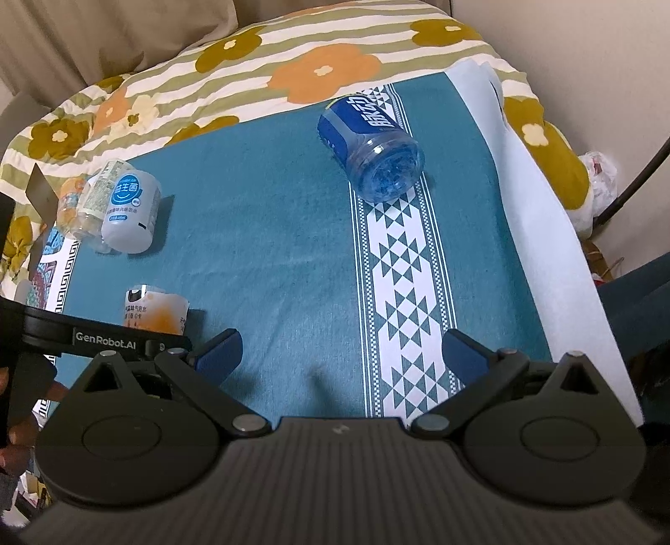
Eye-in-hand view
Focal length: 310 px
Out of the point at <442, 242> and the point at <298, 203>, closest to the camera is the point at <442, 242>.
The camera sees the point at <430, 146> at a depth of 287 millimeters.
Measured from the camera, the closer of the point at <127, 66> and the point at <424, 99> is the point at <424, 99>.
From the point at <127, 66> to the point at <298, 203> it is 1643 millimeters.
Straight-line distance, the point at <479, 83> to the point at <430, 146>: 111 millimeters.
Relative to the camera, the point at <95, 252> sits at a depth of 321 millimeters.
The point at <479, 83> is at a depth of 287 millimeters.
